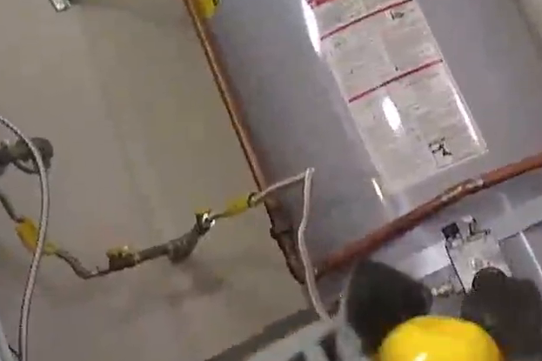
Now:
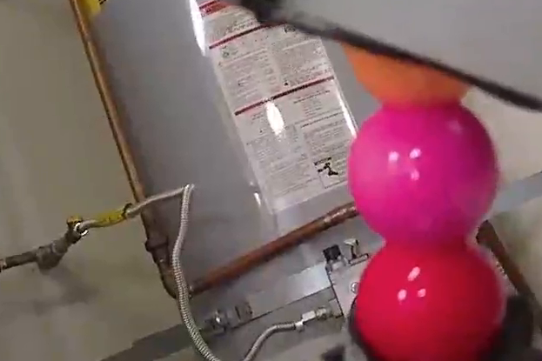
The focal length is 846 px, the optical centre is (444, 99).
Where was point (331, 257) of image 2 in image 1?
[450, 235]
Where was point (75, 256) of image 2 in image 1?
[204, 247]
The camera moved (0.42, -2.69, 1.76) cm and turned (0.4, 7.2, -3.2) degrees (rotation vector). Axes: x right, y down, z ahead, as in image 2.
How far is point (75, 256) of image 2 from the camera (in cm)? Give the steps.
Same point in image 1: (204, 247)
Lens distortion: too large to triangulate
Depth by eye: about 170.2 cm
